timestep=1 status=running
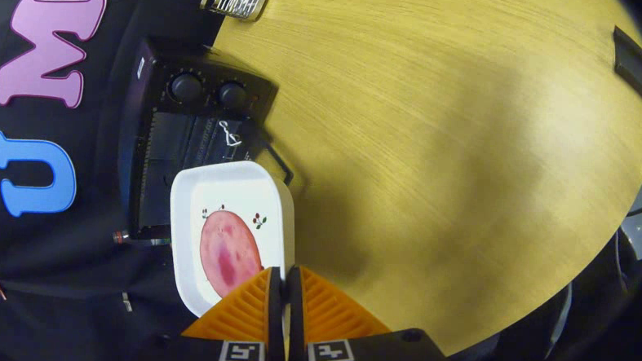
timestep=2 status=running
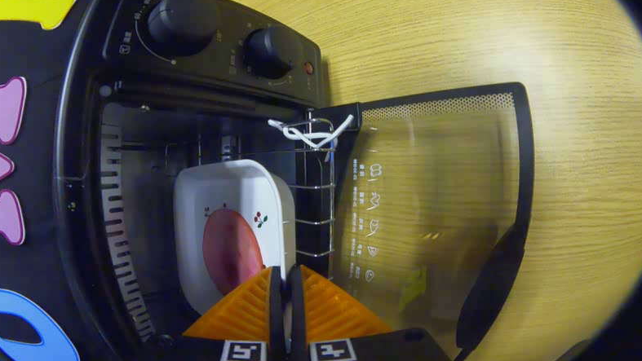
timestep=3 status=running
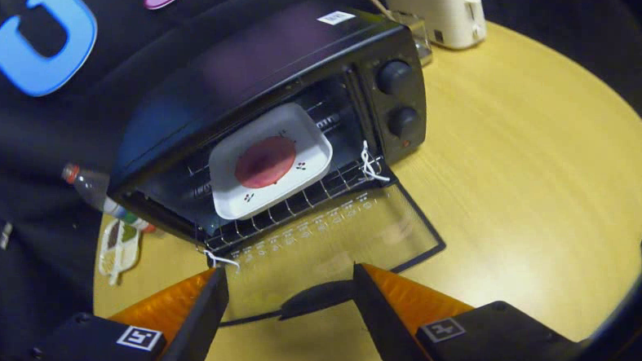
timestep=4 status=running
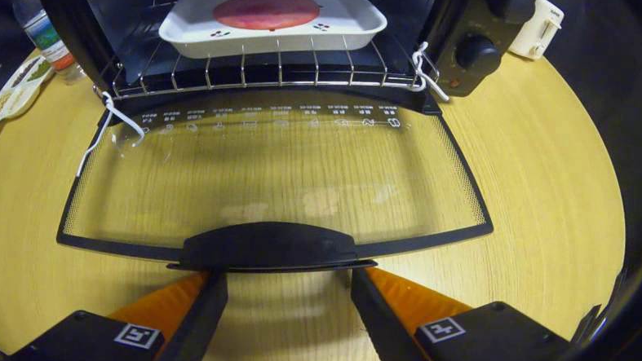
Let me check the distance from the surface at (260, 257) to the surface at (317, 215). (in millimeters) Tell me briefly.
Roughly 61mm in a straight line.

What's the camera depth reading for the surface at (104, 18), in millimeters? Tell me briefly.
About 102mm from the camera.

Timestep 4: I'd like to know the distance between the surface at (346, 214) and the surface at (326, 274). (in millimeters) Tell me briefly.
About 47mm.

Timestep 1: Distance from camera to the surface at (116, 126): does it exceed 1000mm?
no

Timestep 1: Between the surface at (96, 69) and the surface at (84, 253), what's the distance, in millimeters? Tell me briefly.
They're about 790mm apart.

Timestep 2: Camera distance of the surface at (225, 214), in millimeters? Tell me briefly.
193mm, roughly.

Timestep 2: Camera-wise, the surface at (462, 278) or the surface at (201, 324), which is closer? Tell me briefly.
The surface at (201, 324) is in front.

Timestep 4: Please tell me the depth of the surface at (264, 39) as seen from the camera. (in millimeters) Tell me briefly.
Looks like 138mm.

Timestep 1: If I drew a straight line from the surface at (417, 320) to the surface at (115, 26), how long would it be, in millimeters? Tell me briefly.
Roughly 906mm in a straight line.

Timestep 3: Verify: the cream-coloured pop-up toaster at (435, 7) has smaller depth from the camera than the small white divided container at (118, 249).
yes

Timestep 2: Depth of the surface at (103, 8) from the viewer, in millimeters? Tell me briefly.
It's 63mm away.

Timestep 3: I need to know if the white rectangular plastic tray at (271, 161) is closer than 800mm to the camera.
yes

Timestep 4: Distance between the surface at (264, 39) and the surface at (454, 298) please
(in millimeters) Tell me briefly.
Around 240mm.

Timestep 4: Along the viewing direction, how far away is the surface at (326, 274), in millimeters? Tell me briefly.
Roughly 160mm from the viewpoint.

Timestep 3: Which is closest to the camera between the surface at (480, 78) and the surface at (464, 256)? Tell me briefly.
The surface at (464, 256) is the nearer one.

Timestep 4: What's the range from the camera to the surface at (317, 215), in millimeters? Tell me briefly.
About 174mm from the camera.

